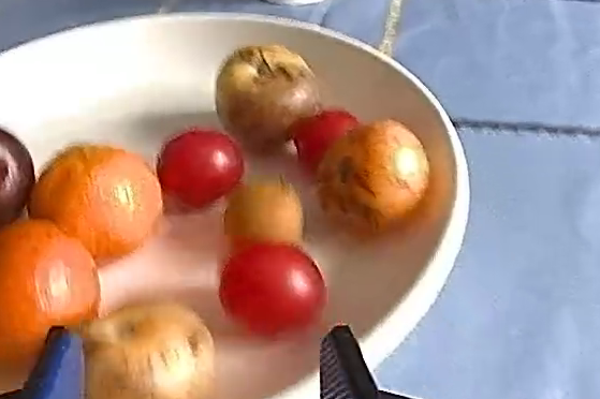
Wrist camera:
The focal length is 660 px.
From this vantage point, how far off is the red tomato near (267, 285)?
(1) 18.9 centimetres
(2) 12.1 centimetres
1
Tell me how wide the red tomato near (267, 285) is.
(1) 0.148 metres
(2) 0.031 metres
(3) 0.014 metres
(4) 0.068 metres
2
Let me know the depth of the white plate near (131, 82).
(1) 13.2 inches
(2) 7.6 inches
1
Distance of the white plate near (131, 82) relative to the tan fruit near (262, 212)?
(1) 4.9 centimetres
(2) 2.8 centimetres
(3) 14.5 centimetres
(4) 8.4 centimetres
3
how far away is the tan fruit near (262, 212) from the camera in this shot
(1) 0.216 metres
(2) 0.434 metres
1
